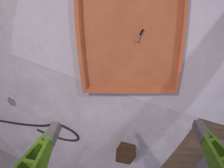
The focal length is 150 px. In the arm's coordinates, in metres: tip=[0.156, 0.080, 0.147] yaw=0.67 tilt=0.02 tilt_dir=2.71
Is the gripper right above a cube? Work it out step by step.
Cube: at (125, 153)
Where the gripper would land: (126, 61)
Offset right in the picture: about -0.003 m
Offset up in the picture: about -0.204 m
Picture right, in the arm's axes = (cos(yaw), sin(yaw)) = (cos(0.67), sin(0.67)) = (0.784, 0.621)
Picture up, in the arm's axes = (-sin(yaw), cos(yaw)) = (-0.621, 0.784)
Move = offset right * picture right + offset up * picture up = -0.003 * (0.784, 0.621) + (-0.204) * (-0.621, 0.784) = (0.124, -0.162) m
Goal = tip + move = (0.156, 0.080) + (0.124, -0.162) = (0.280, -0.082) m
Distance to move = sqrt(0.124^2 + (-0.162)^2) = 0.204 m
Lined up (within 0.02 m)? 0.204 >= 0.02, so no
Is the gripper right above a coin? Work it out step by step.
Coin: at (11, 101)
Where the gripper would land: (126, 61)
Offset right in the picture: about -0.277 m
Offset up in the picture: about -0.089 m
Picture right, in the arm's axes = (cos(yaw), sin(yaw)) = (cos(0.67), sin(0.67)) = (0.784, 0.621)
Picture up, in the arm's axes = (-sin(yaw), cos(yaw)) = (-0.621, 0.784)
Move = offset right * picture right + offset up * picture up = -0.277 * (0.784, 0.621) + (-0.089) * (-0.621, 0.784) = (-0.162, -0.242) m
Goal = tip + move = (0.156, 0.080) + (-0.162, -0.242) = (-0.006, -0.162) m
Distance to move = sqrt((-0.162)^2 + (-0.242)^2) = 0.291 m
Lined up (within 0.02 m)? 0.291 >= 0.02, so no
